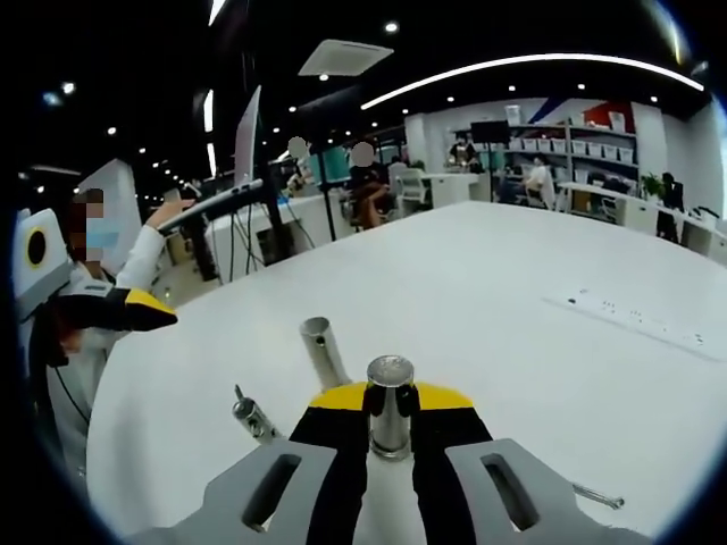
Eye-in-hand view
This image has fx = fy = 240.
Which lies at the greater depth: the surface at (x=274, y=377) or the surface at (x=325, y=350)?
the surface at (x=274, y=377)
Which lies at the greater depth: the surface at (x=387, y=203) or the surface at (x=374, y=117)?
the surface at (x=374, y=117)
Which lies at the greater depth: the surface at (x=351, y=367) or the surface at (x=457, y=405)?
the surface at (x=351, y=367)
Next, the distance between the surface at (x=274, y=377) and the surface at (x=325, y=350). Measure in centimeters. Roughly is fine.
9 centimetres
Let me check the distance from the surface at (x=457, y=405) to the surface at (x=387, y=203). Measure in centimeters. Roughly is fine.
232 centimetres
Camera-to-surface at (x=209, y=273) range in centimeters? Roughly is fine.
279 centimetres
